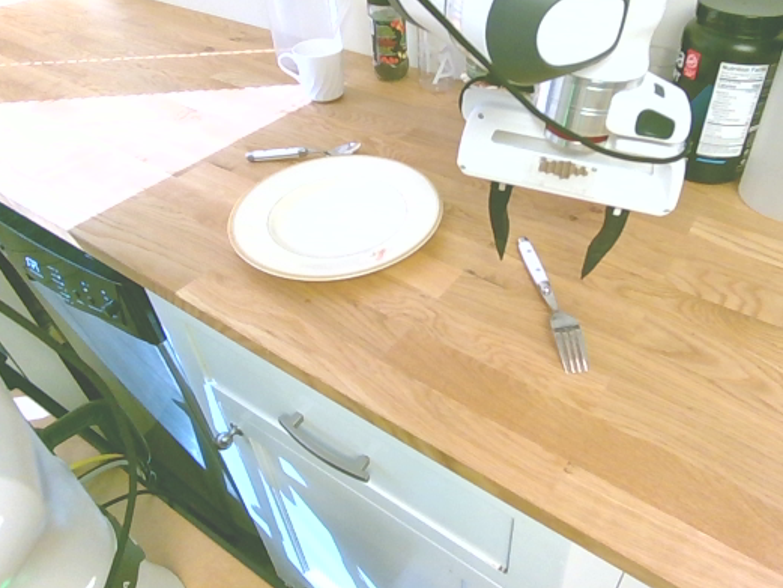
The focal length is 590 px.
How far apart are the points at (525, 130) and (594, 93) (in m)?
0.079
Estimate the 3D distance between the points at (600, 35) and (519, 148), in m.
0.151
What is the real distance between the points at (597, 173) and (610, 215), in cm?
5.0
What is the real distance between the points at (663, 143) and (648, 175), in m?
0.036
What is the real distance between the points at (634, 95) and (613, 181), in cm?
8.6
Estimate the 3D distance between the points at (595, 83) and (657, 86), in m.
0.070
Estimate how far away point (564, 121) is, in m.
0.466
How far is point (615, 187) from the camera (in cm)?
51.4
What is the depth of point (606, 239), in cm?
55.7
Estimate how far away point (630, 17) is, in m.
0.408
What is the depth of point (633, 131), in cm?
46.3
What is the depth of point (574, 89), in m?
0.446
